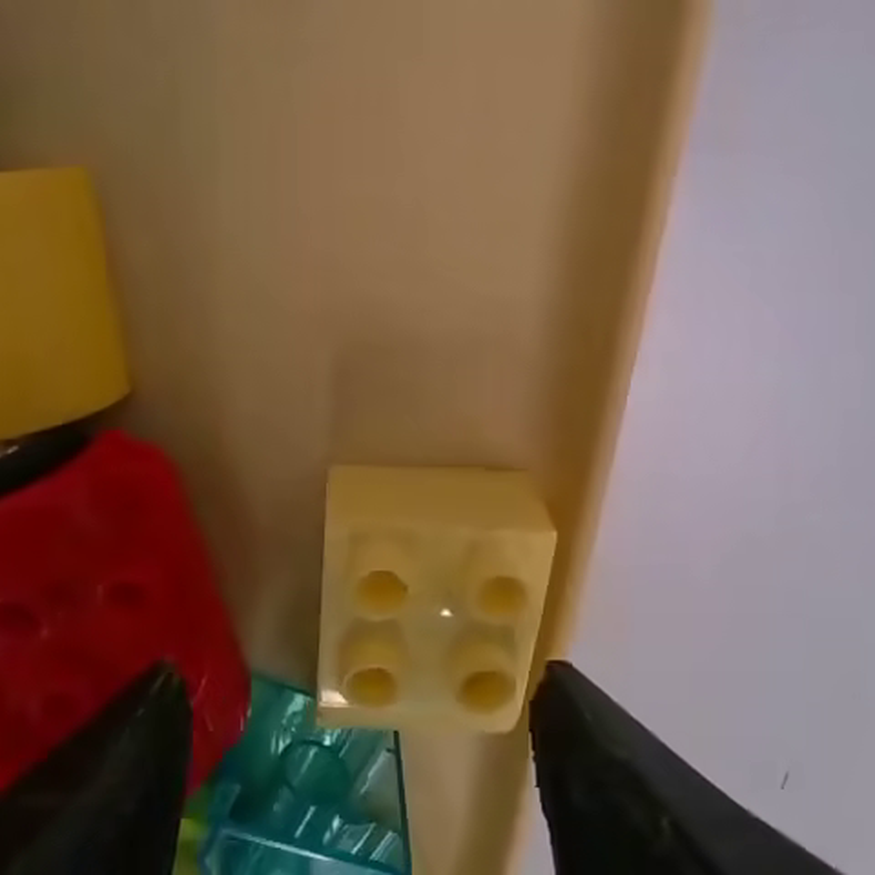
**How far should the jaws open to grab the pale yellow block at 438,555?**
32 mm

